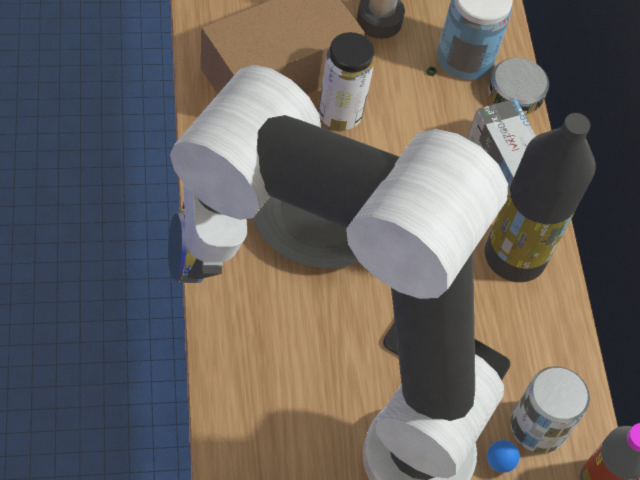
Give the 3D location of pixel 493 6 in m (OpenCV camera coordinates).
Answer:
(0.244, -0.328, 1.755)

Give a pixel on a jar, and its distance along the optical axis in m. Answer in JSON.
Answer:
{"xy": [346, 80], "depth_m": 1.690}

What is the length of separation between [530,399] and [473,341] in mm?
241

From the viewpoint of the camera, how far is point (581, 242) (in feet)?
7.99

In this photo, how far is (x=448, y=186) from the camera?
1.09 meters

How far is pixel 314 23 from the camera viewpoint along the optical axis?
1.77m

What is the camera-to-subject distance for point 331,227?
5.606 ft

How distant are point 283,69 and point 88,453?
3.550 feet

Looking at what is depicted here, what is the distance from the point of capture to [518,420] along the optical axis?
155.2 cm

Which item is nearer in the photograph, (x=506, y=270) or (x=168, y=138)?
(x=506, y=270)

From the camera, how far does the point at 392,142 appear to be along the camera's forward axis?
179.4cm

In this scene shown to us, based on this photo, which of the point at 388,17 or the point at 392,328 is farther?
the point at 388,17

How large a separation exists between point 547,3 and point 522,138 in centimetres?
95.2

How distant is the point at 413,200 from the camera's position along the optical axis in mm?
1081

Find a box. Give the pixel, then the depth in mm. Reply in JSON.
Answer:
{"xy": [276, 40], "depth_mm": 1747}

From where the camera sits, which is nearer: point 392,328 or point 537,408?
point 537,408

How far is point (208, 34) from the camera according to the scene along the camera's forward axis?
1.74 metres

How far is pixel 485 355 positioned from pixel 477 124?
340mm

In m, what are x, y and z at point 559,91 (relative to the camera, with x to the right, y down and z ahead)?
(0.486, -0.301, 2.535)
